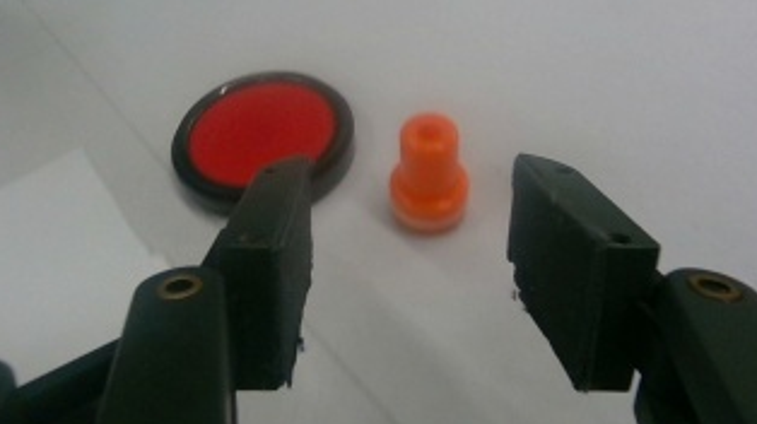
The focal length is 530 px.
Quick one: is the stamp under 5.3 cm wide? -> Yes
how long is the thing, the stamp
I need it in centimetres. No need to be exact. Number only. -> 4
